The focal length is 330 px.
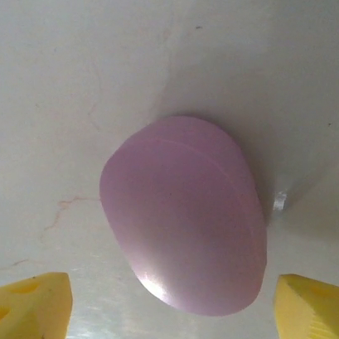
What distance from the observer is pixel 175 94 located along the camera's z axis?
94 mm

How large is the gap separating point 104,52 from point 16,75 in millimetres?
36

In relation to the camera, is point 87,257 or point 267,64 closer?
point 267,64

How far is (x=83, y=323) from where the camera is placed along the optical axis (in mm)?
173

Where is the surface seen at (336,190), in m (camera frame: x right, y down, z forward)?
(0.047, 0.006, 0.092)

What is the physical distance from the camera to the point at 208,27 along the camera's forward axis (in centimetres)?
8.3

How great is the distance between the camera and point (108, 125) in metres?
0.107

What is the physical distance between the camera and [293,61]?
0.080 m

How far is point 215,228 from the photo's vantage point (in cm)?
8.4

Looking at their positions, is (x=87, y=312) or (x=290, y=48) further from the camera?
(x=87, y=312)

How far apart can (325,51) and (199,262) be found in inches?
2.43

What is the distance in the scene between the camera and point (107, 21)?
9.1 cm

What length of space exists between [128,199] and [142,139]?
0.017 metres

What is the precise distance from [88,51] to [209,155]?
4.9 cm

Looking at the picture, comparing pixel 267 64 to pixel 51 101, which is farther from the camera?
pixel 51 101

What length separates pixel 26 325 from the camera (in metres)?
0.067

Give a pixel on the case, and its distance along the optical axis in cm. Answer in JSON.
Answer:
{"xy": [185, 215], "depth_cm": 8.5}

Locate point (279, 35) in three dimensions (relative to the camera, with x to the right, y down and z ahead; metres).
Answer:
(0.027, -0.032, 0.078)
